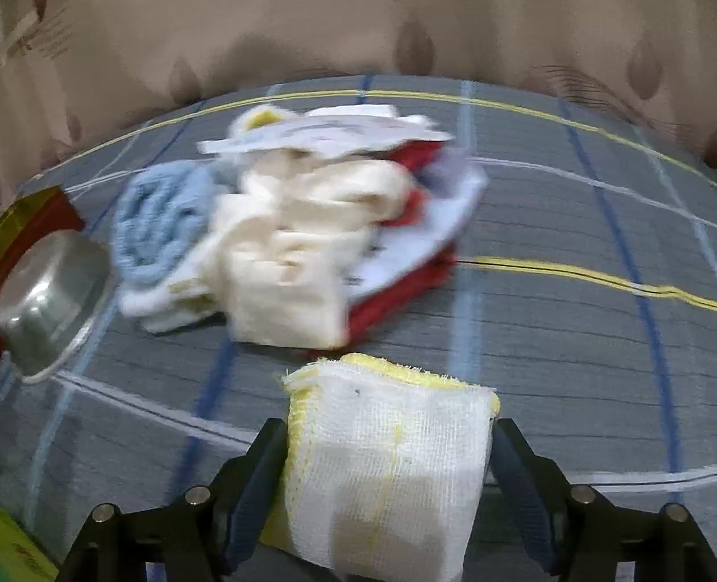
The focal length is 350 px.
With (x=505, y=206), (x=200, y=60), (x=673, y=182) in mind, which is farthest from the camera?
(x=200, y=60)

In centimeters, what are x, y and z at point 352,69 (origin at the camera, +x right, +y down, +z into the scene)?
(-1.3, -25.2, 34.2)

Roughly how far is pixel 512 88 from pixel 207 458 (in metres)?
0.41

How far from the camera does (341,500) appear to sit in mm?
86

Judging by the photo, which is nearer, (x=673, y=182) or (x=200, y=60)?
(x=673, y=182)

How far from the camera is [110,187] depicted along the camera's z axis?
30.0 cm

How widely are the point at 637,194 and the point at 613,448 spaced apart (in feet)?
0.73

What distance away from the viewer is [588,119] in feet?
0.94

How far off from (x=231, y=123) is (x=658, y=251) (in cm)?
39.9

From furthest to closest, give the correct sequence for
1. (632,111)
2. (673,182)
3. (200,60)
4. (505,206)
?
(200,60) > (632,111) > (673,182) > (505,206)

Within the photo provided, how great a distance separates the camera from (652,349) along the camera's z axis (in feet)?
0.43

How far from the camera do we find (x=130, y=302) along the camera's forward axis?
155mm

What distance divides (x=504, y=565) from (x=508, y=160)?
0.845 ft

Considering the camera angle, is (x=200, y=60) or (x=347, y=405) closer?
(x=347, y=405)

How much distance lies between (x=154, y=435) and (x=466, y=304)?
0.16 metres

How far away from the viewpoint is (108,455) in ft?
0.41

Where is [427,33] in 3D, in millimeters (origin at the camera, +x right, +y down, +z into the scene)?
(63, -274, 292)

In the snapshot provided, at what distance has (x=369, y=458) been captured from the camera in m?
0.09

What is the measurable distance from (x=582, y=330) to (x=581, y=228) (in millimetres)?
83

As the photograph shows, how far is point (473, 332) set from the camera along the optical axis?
0.15m

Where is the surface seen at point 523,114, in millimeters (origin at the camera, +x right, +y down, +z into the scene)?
(154, -178, 286)

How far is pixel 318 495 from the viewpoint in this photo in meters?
0.09

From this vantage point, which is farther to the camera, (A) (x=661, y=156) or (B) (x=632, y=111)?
(B) (x=632, y=111)
